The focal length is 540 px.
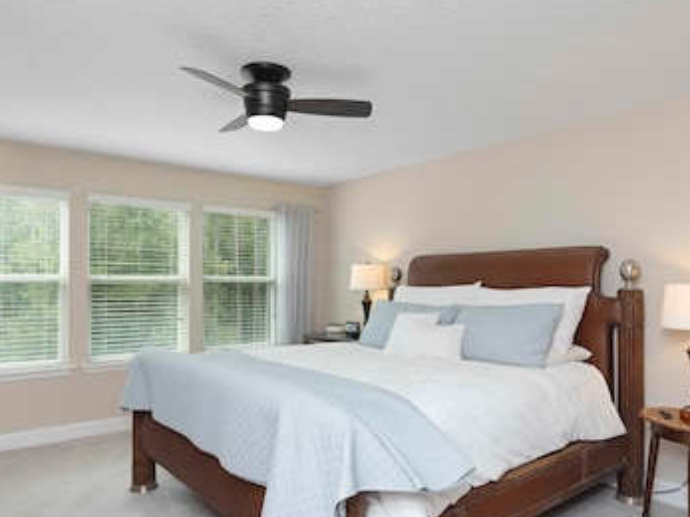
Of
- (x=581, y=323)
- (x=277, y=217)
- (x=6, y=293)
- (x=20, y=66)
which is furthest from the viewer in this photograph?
(x=277, y=217)

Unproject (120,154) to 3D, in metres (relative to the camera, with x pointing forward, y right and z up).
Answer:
(4.64, -1.86, 0.85)

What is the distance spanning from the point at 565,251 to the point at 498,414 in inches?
65.4

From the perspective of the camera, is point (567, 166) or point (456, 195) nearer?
point (567, 166)

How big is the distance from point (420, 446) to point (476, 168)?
9.81 ft

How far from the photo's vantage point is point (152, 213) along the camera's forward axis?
498cm

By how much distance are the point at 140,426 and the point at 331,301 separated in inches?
115

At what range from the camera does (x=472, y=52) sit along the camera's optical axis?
2.65 m

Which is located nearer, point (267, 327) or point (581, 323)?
point (581, 323)

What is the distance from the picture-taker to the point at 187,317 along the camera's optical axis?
16.7 ft

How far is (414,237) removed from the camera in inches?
196

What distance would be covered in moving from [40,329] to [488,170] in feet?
12.6

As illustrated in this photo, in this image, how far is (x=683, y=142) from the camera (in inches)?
126

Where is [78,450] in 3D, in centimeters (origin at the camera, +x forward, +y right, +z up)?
(415, -206, -150)

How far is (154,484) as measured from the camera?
11.0 feet

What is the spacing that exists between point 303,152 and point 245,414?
9.02 ft

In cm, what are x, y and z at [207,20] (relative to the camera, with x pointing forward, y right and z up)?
(239, -58, 99)

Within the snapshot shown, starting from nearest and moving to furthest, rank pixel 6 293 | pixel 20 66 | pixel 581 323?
pixel 20 66 < pixel 581 323 < pixel 6 293

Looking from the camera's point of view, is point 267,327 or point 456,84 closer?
point 456,84

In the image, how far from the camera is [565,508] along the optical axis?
3045mm

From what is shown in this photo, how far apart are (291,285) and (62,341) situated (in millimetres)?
2154

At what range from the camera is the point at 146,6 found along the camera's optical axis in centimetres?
228

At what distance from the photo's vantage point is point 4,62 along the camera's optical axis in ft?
9.33
